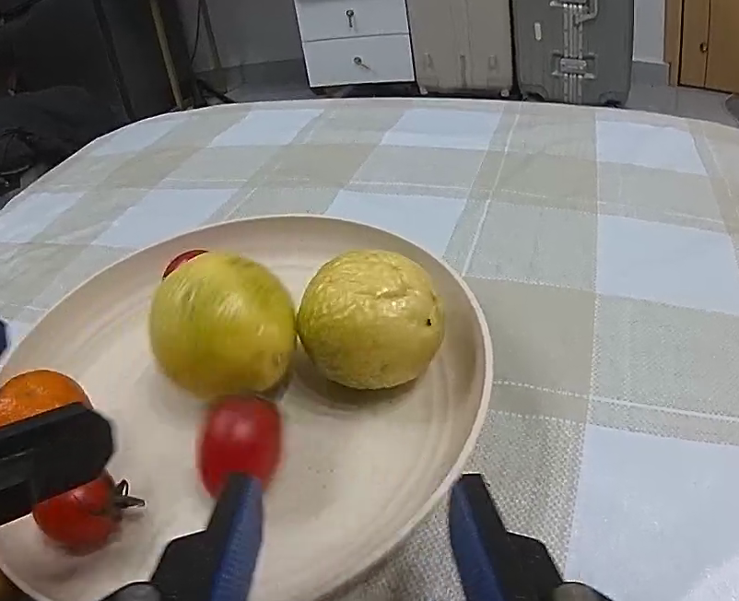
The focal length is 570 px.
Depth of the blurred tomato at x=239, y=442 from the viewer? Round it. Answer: approx. 7 inches
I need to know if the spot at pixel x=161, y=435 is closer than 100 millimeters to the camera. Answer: no
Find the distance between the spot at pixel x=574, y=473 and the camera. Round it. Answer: approx. 7 inches
